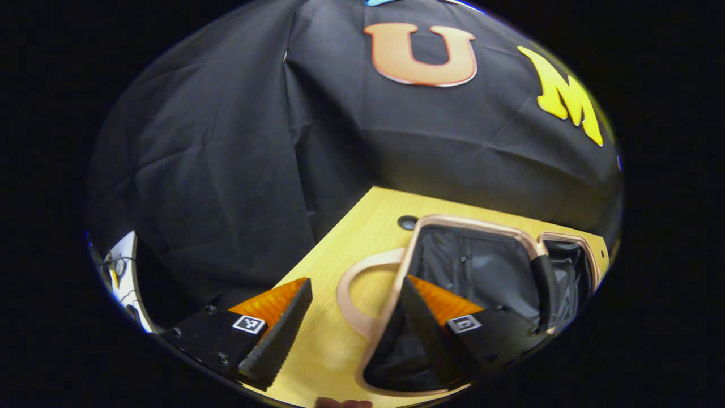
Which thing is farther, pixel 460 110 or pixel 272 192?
pixel 272 192

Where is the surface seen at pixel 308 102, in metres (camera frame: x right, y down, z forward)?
(-0.136, -0.298, 0.372)

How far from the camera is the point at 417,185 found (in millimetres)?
400

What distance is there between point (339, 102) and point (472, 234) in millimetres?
402

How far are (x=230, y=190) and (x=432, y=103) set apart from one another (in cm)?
53.0

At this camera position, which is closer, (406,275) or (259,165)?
(406,275)

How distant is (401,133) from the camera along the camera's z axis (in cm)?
34.8

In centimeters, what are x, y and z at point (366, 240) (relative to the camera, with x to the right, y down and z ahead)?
(0.7, 5.7, 25.5)

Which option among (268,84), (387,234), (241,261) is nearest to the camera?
(387,234)

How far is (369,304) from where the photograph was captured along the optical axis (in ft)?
0.522

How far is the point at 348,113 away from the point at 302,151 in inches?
7.01

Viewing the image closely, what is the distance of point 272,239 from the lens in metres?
0.489

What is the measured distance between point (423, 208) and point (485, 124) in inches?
9.64

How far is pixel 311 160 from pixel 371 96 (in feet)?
0.808

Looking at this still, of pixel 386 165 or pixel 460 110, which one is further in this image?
pixel 386 165

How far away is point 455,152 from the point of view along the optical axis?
32.4cm

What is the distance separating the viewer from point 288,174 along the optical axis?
45.6 cm

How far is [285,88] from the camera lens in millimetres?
355

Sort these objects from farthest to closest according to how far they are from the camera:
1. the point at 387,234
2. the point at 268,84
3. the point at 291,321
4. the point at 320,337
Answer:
the point at 268,84, the point at 387,234, the point at 320,337, the point at 291,321

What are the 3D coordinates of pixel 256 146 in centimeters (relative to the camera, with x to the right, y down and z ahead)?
(-27.1, -17.4, 38.2)

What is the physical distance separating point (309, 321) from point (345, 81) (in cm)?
48.4

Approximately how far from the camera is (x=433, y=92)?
0.891 feet

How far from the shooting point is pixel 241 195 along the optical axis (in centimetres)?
40.1
